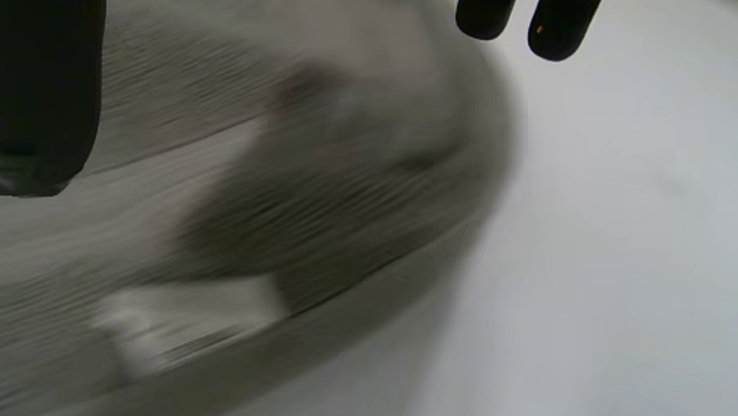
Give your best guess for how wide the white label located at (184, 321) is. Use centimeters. That'd be about 2.6 centimeters.
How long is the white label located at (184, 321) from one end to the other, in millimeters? It comes to about 58 millimeters.
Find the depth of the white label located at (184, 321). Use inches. Close to 7.5 inches.
